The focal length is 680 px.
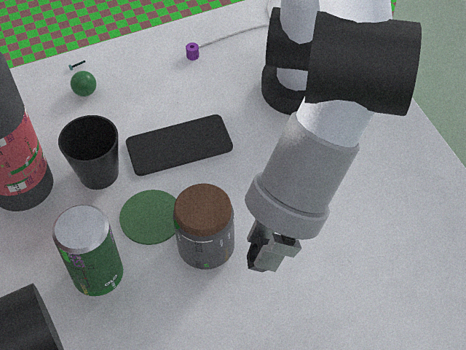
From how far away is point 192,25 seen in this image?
3.763 feet

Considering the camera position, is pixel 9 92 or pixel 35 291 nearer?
pixel 35 291

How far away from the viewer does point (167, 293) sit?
86.4 cm

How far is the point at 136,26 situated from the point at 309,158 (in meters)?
1.83

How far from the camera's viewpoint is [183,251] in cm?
86.0

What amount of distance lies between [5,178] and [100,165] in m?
0.12

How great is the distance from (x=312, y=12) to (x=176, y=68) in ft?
0.94

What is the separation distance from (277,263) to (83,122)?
15.10 inches

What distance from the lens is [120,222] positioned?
36.24 inches

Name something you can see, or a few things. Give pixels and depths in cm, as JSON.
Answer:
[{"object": "phone", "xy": [178, 144], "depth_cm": 99.0}, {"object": "ball", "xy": [83, 83], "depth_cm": 102.7}]

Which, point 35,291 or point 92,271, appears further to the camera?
point 92,271

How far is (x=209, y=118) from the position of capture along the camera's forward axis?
1.02 meters

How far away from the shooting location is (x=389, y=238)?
90.6 cm

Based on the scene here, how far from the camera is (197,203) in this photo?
2.701 feet

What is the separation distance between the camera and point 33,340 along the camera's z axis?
1.412ft

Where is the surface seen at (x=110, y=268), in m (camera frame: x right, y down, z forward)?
(-0.150, 0.114, 0.824)

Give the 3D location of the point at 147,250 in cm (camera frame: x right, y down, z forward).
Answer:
(-11.4, 10.0, 90.0)
